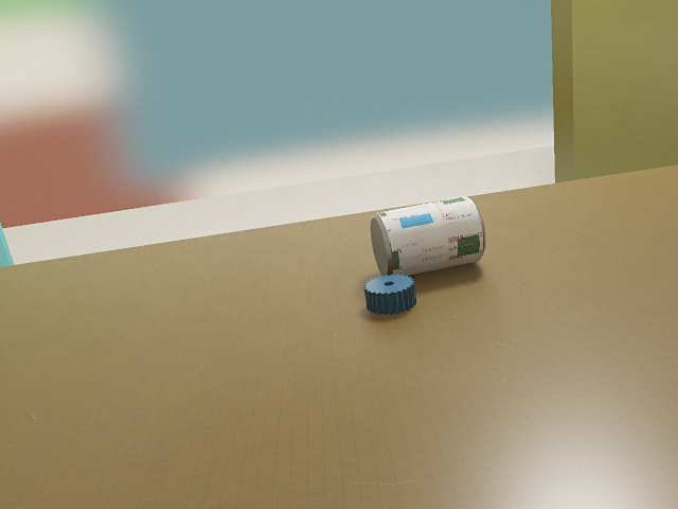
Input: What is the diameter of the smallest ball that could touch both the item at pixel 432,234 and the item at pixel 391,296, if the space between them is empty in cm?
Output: 1.6 centimeters.
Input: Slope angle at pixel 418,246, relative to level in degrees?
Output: 83 degrees.
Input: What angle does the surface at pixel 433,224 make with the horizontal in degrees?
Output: 52 degrees.
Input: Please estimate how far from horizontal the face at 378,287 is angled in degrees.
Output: 1 degree.
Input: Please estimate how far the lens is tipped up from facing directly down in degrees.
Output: 72 degrees.
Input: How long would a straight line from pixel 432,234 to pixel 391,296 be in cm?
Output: 9.5 centimeters.
